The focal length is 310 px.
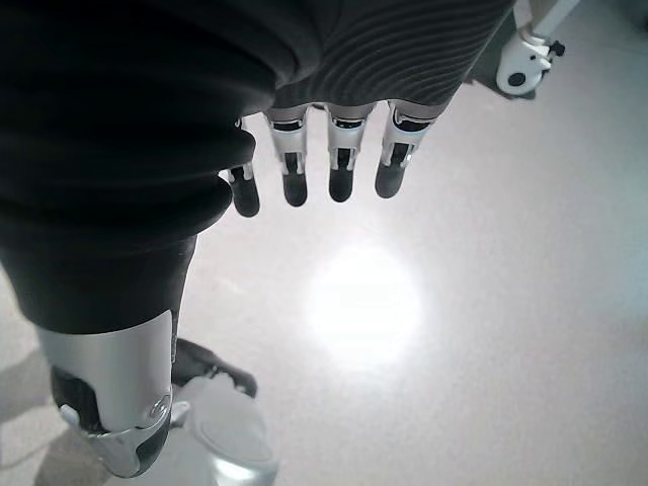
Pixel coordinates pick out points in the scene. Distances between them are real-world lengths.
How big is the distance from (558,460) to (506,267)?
0.353 metres

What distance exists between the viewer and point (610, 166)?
0.766 metres

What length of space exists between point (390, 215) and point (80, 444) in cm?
65.9

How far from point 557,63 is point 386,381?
3.240 feet

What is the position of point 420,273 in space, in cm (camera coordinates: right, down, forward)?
(20.0, 5.5, 61.6)

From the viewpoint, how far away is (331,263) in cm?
59.7

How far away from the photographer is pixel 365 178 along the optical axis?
656mm

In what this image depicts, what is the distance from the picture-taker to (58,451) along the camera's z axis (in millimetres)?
474

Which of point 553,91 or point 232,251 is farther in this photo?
point 553,91

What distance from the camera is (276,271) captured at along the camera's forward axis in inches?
22.83

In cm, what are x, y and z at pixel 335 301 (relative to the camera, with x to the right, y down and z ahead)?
(3.0, 10.3, 58.0)

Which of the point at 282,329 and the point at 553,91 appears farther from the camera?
the point at 553,91

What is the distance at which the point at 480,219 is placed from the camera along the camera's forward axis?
669 mm

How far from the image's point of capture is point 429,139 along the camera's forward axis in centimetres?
71.2

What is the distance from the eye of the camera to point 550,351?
607mm

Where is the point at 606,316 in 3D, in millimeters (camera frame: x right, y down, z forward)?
(599, 145, 644)

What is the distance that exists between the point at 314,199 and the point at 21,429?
607 mm

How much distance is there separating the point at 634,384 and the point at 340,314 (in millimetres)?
609

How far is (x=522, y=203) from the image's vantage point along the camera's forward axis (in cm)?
69.8

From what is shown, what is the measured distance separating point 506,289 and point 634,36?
1.037m
